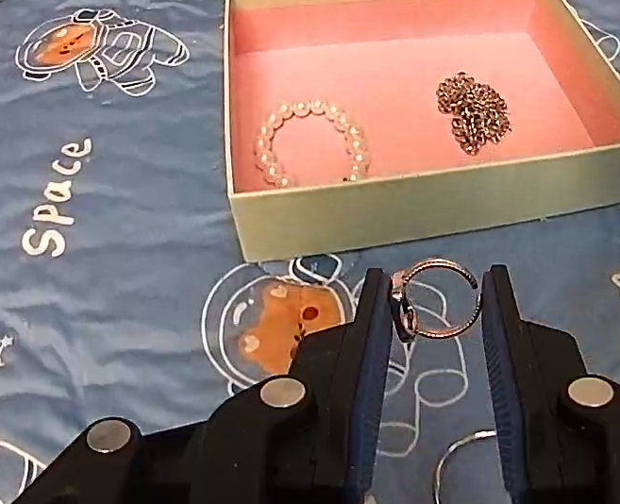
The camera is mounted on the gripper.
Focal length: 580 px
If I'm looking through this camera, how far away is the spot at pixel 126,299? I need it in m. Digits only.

0.245

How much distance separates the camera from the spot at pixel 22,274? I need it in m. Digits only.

0.250

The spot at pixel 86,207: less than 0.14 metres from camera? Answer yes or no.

no

